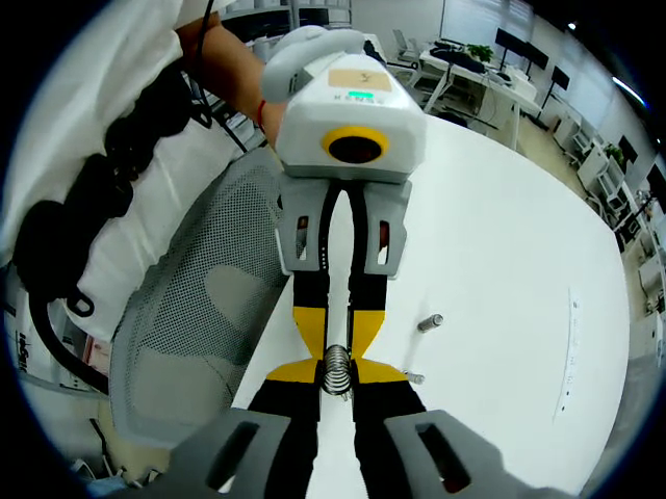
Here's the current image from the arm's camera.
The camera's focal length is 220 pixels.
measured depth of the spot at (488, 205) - 37.9 centimetres
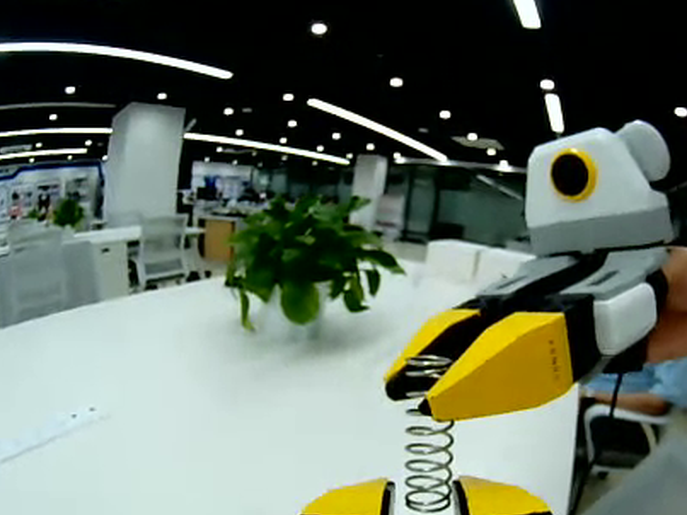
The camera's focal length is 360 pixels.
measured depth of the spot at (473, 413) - 8.7 centimetres
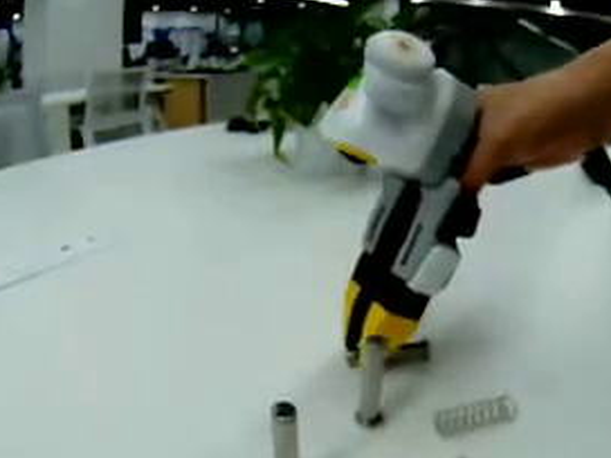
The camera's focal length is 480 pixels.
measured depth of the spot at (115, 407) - 27.3 centimetres
